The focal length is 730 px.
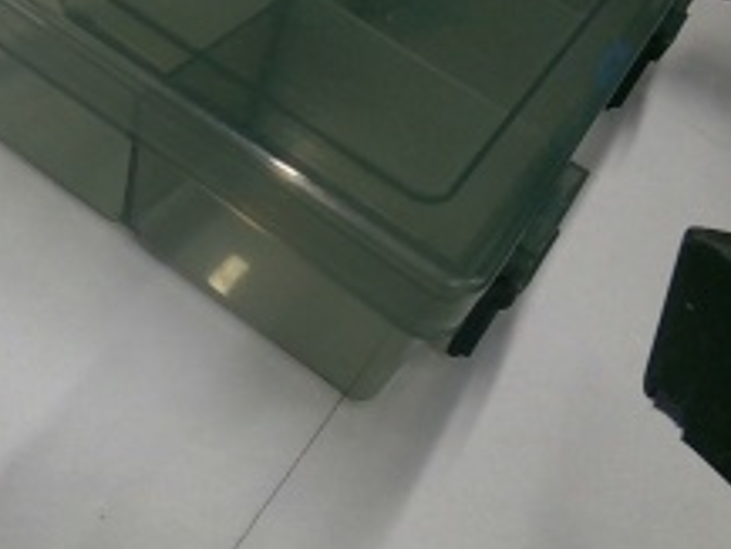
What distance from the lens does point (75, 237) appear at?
5.91 inches

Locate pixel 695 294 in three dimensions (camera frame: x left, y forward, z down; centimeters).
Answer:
(-3.7, 9.1, 0.3)

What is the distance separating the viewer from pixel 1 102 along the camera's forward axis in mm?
146

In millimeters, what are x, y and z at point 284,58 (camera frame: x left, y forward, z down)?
(18, 162, -47)

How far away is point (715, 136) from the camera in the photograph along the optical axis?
25.8cm

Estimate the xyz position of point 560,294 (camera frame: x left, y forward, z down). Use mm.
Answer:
(-47, 189, 5)

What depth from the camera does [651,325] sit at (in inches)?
7.63

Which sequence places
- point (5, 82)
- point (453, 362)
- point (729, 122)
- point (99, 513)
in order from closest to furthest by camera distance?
point (99, 513) < point (5, 82) < point (453, 362) < point (729, 122)

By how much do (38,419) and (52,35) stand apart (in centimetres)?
6.9

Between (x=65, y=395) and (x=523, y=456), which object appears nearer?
(x=65, y=395)

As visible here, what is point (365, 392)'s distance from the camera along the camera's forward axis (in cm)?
14.7

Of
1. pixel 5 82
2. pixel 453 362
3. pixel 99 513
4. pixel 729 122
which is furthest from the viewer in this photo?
pixel 729 122

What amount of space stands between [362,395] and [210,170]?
5.5 cm

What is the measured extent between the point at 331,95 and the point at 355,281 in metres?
0.057

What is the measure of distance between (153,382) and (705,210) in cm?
17.1

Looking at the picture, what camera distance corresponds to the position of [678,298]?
94 mm

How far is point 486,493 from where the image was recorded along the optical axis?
14.8cm

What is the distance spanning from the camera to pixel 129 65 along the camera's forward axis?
12.1 centimetres

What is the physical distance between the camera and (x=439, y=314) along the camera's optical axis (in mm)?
119

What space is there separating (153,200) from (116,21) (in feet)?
0.110

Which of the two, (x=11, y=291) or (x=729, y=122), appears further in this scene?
(x=729, y=122)

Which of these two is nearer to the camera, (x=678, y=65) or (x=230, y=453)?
(x=230, y=453)

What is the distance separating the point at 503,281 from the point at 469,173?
0.024 meters
